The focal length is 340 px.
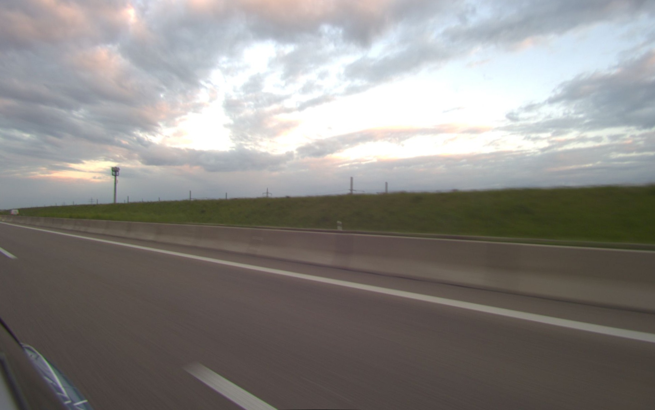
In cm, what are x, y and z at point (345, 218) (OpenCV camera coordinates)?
(244, 150, 3629)

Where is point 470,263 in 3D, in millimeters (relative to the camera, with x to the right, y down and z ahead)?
(2734, 1077, 6298)

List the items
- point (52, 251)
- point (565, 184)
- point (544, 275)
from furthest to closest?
point (565, 184) > point (52, 251) > point (544, 275)

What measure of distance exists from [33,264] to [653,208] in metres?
31.4

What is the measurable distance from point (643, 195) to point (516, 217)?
7.67 meters

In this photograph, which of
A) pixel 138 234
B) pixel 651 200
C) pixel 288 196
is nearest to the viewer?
pixel 138 234

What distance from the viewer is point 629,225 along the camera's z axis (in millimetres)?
21048

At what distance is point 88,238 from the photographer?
726 inches

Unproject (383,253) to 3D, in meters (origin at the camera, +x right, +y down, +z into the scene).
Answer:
(1.32, 1.05, 7.42)

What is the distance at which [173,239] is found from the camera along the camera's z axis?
45.8ft

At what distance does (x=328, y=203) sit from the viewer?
4157cm

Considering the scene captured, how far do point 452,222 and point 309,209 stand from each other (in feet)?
61.6

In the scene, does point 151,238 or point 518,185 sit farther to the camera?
point 518,185

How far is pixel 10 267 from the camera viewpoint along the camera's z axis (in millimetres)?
8957

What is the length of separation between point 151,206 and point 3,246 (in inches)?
2689

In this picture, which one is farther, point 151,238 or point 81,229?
point 81,229

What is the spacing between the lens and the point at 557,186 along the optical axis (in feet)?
89.7

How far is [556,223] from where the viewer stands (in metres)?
23.6

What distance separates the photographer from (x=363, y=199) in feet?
127

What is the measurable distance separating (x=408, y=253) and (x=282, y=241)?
3914 mm

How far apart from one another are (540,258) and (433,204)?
2714 cm

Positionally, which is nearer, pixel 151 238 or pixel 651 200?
pixel 151 238

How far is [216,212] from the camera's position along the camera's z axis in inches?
2186
